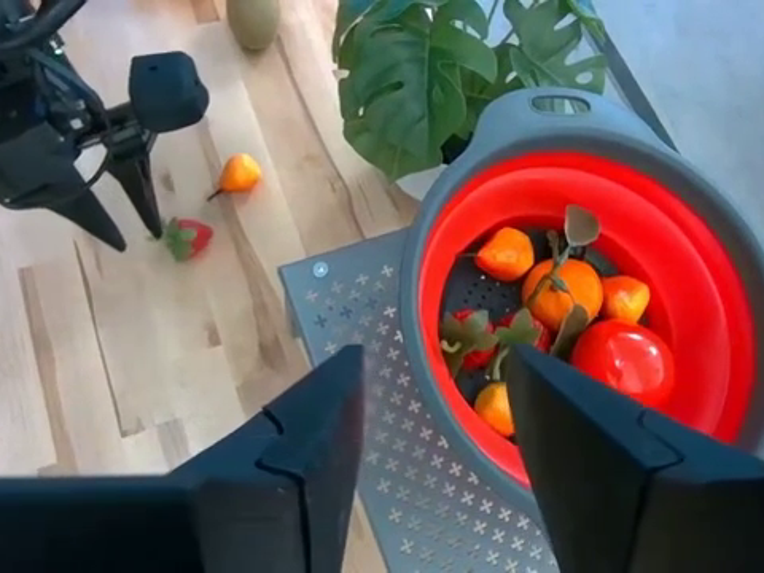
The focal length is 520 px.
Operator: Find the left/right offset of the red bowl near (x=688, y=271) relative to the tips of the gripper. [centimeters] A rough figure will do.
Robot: right by 15
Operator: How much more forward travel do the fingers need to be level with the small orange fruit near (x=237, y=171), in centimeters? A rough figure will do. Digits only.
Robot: 35
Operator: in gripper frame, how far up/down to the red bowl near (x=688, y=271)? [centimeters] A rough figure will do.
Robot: down by 4
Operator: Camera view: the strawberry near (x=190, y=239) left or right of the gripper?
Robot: left
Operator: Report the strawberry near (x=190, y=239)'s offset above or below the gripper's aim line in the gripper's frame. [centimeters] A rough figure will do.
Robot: down by 6
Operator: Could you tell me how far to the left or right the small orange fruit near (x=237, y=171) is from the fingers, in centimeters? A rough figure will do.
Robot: left by 15
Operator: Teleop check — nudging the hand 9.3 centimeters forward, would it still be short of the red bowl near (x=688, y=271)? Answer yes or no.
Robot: Yes
